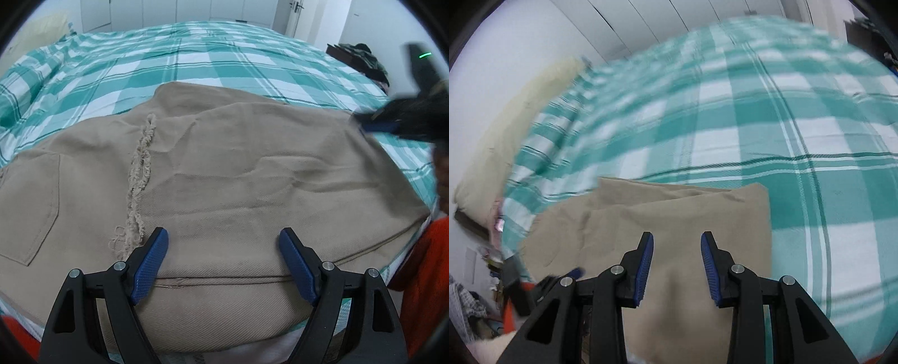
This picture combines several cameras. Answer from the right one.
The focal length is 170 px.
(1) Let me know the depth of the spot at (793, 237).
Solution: Roughly 14.0 cm
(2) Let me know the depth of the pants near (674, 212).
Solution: Roughly 21.2 cm
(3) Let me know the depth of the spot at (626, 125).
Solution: Roughly 43.2 cm
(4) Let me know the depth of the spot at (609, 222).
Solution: Roughly 26.5 cm
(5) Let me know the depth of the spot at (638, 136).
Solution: Roughly 37.2 cm
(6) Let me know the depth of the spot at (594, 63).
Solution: Roughly 151.7 cm
